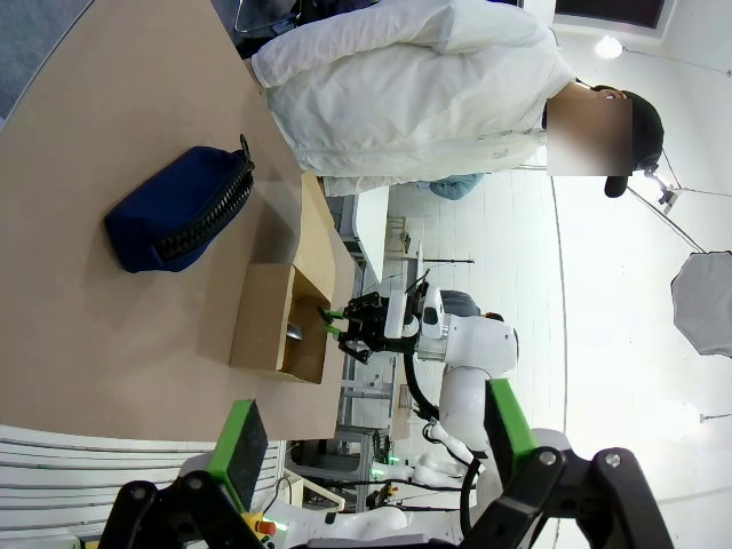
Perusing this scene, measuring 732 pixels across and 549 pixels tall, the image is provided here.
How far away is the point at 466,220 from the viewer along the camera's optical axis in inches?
196.26

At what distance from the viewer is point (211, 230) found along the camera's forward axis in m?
0.41

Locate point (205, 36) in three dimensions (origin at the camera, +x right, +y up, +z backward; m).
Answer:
(-0.241, 0.358, -0.498)

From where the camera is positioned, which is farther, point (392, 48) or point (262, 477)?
point (262, 477)

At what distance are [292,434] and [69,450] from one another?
555 mm

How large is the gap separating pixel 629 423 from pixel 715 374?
1.28 metres

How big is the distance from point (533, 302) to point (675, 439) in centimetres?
232.6

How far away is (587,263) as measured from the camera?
4.41 meters

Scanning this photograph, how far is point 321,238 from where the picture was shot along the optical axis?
84.5 centimetres

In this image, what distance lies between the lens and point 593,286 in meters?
4.29

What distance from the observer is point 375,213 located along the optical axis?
1740 millimetres

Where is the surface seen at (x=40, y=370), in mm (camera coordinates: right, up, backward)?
(-302, -82, -288)

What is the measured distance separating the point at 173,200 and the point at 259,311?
295 millimetres

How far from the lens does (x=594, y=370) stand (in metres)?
3.98

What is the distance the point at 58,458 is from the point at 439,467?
2382 mm

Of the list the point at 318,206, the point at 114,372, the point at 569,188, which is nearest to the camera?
the point at 114,372

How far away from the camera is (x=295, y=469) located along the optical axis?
105.66 inches

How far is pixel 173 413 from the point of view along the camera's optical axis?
495mm

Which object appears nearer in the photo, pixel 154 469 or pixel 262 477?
pixel 154 469

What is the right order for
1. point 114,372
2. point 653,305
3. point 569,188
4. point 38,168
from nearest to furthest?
point 38,168 < point 114,372 < point 653,305 < point 569,188

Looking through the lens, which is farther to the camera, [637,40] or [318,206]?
[637,40]

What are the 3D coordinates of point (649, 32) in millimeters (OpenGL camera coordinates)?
(4087, 3640, -4271)

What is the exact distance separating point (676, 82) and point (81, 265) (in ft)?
21.97
